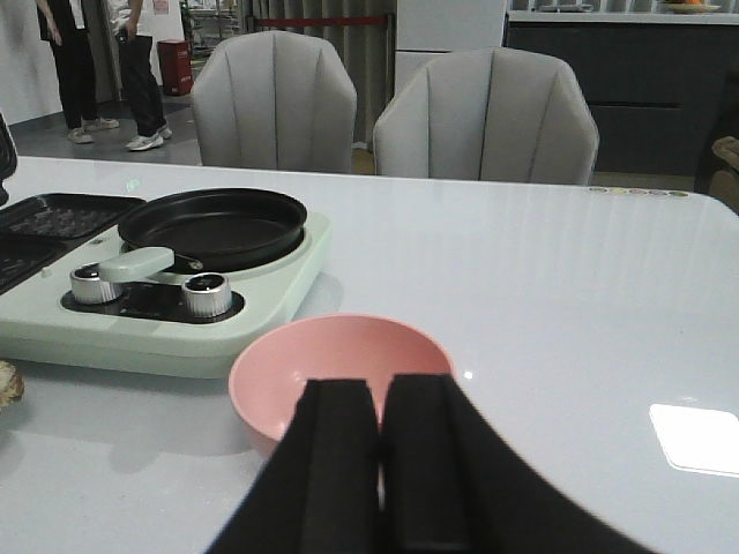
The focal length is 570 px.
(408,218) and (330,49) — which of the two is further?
(330,49)

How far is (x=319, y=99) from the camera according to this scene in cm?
170.5

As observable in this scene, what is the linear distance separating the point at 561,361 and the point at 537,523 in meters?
0.406

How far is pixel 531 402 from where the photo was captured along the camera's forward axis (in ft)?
1.325

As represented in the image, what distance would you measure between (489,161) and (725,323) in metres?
0.852

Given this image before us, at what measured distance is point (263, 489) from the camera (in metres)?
0.077

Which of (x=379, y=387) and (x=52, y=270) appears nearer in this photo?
(x=379, y=387)

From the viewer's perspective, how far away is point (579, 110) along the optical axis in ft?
3.807

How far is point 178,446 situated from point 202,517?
2.46 inches

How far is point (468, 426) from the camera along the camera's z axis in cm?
9.0

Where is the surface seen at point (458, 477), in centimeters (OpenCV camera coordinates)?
(1.3, 3.1, 8.3)

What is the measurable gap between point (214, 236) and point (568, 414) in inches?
13.39

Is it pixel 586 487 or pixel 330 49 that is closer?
pixel 586 487

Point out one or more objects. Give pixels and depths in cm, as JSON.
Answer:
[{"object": "pink bowl", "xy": [346, 344], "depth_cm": 39.2}]

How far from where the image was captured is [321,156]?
1.757 metres

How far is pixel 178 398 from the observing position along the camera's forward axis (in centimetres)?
40.4

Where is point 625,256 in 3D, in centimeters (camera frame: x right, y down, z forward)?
(28.6, -0.8, 63.3)

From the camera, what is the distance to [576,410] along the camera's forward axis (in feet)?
1.301
